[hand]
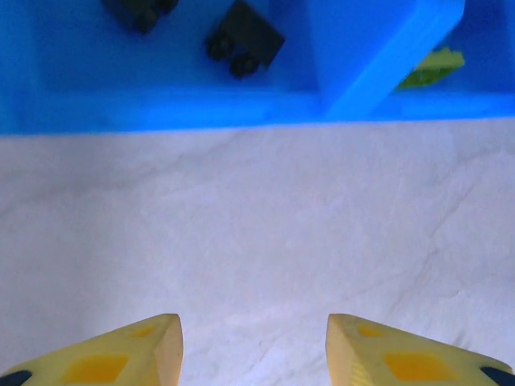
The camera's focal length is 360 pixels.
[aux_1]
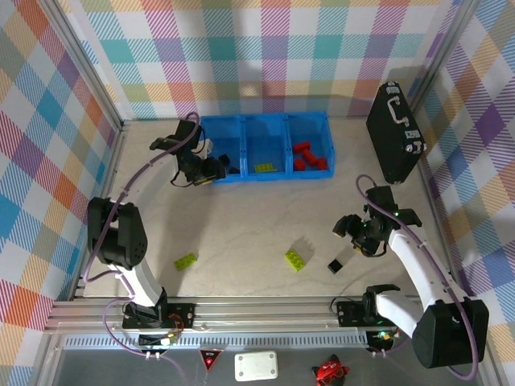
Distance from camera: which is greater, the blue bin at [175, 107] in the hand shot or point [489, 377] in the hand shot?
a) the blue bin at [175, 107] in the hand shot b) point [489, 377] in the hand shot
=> a
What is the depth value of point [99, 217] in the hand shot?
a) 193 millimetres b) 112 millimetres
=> a
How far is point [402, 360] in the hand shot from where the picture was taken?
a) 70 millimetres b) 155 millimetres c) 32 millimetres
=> a
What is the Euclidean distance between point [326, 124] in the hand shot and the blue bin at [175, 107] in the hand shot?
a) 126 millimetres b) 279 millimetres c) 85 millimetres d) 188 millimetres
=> a
